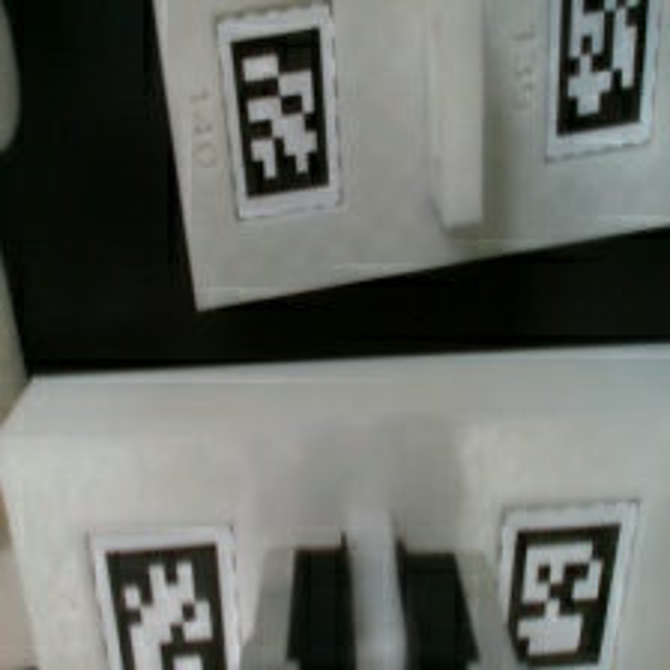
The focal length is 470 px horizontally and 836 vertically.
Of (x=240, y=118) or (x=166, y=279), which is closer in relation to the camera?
(x=240, y=118)

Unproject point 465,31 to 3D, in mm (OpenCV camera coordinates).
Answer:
(24, -32, 90)

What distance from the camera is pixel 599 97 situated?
0.111 metres

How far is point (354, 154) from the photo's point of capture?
111mm

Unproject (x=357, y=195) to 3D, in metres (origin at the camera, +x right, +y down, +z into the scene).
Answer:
(0.004, -0.018, 0.113)

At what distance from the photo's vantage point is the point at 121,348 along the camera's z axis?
0.436 ft

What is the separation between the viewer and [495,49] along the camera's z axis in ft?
0.353

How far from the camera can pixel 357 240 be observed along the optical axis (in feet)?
0.380

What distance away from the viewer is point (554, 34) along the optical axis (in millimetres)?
108

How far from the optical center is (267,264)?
116mm

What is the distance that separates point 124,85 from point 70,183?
0.069 ft

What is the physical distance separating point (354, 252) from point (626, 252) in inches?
3.04

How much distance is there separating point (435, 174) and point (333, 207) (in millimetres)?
25

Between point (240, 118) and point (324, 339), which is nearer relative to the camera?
point (240, 118)

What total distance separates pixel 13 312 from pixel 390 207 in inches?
4.06

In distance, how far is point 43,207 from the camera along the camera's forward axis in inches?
4.86

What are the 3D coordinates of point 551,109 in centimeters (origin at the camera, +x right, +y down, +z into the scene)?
(5.0, -2.9, 11.1)

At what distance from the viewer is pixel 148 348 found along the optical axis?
13.3 cm

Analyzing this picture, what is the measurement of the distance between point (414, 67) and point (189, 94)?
0.167 feet

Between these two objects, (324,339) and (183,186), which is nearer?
(183,186)

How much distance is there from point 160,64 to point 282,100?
33mm
